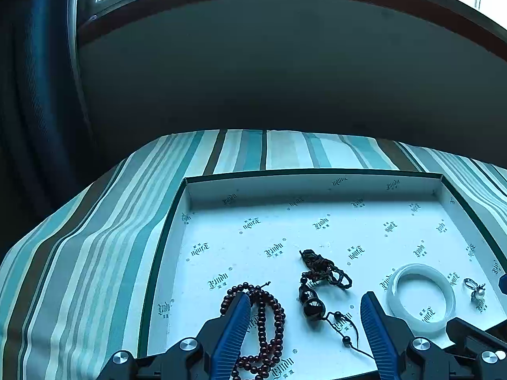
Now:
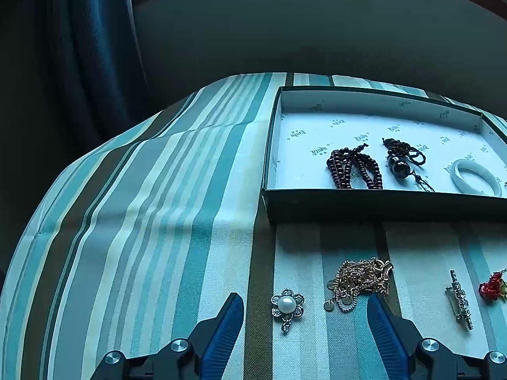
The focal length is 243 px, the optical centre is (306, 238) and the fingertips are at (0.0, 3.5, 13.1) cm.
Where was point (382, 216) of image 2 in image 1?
out of view
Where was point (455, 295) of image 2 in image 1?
out of view
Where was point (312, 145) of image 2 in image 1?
[212, 271]
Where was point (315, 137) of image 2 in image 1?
[218, 256]
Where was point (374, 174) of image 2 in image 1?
[274, 327]
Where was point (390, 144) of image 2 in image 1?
[308, 259]
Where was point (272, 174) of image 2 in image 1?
[158, 327]
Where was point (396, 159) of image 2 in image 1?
[309, 295]
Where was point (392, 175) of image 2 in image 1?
[303, 317]
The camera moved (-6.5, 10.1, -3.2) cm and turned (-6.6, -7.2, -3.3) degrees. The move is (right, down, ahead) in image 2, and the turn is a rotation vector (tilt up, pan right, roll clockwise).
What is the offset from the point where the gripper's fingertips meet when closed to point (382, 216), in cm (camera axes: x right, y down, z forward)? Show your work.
Match in image 1: out of view, so can't triangulate
Estimated depth ≈ 18.1 cm
Right of the camera ≈ 5.9 cm
Down from the camera ≈ -1.7 cm
Offset = (right, down, depth) − fingertips = (5.9, -1.7, 18.1) − (0.0, 3.5, 13.1) = (5.9, -5.2, 5.0) cm
If I closed now, would that point be between the fingertips? no
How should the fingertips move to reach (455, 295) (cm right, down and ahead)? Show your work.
Match in image 1: out of view, so can't triangulate
Estimated depth ≈ 14.2 cm
Right of the camera ≈ 10.4 cm
Down from the camera ≈ 3.9 cm
Offset = (right, down, depth) − fingertips = (10.4, 3.9, 14.2) − (0.0, 3.5, 13.1) = (10.4, 0.4, 1.1) cm
If I closed now, would that point be between the fingertips? no
